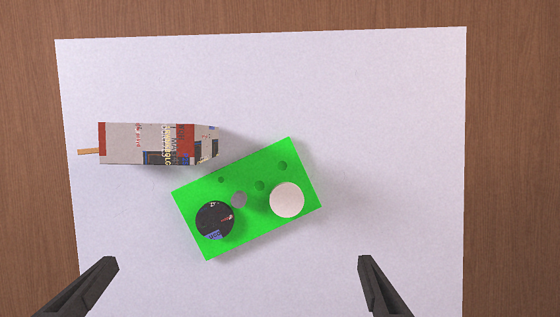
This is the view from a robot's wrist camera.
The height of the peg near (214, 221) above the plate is 1.0 cm.
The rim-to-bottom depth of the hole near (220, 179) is 0.3 cm.
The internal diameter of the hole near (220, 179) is 0.8 cm.
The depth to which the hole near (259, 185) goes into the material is 0.4 cm.
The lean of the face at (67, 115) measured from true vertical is 90 deg.
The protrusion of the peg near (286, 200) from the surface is 1.1 cm.
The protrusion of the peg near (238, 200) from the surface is 1.8 cm.
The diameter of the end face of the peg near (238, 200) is 1.9 cm.
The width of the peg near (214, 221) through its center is 4.8 cm.
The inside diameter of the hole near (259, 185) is 1.3 cm.
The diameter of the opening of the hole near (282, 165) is 1.3 cm.
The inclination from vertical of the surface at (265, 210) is 90 deg.
